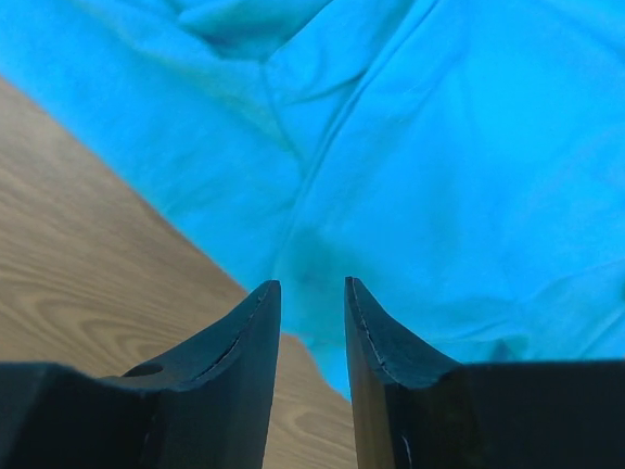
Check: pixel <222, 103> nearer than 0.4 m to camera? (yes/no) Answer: yes
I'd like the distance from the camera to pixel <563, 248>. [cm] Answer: 19.2 cm
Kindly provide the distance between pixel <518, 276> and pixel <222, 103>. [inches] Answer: 5.9 in
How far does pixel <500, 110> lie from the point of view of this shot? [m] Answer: 0.170 m
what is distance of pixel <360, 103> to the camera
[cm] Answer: 16.5 cm
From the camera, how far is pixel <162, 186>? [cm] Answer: 17.0 cm
